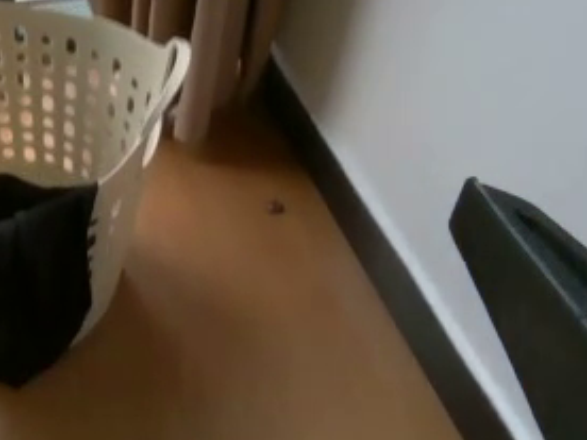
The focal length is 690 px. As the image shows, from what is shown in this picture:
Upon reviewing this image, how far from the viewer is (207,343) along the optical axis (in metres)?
0.869

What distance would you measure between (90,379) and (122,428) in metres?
0.073

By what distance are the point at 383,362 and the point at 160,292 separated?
301 millimetres

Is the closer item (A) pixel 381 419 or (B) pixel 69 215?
(B) pixel 69 215

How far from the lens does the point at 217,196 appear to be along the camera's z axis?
102.3 cm

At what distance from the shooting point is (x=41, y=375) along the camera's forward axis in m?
0.789

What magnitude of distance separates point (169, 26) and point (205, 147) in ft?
0.632

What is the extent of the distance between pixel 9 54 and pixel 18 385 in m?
0.435

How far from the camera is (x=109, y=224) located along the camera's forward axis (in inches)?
27.03

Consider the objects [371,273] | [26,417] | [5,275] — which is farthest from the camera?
[371,273]

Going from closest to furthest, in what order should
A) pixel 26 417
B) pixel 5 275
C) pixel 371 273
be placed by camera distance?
pixel 5 275 → pixel 26 417 → pixel 371 273

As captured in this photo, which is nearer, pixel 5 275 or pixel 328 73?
pixel 5 275

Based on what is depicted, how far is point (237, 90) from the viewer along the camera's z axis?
115.4 cm

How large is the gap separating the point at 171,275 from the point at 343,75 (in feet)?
1.214

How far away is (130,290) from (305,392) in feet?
0.851

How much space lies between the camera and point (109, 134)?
851 millimetres

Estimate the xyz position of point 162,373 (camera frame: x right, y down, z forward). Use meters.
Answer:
(-0.161, 0.190, 0.830)

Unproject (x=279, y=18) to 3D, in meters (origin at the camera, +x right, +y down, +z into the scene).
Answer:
(-0.025, -0.316, 1.097)

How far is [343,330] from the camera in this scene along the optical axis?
928 mm

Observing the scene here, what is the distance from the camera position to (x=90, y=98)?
2.809ft

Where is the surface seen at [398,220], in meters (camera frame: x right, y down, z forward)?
(0.138, 0.001, 0.981)

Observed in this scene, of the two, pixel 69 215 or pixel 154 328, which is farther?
pixel 154 328

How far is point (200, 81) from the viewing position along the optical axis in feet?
3.345
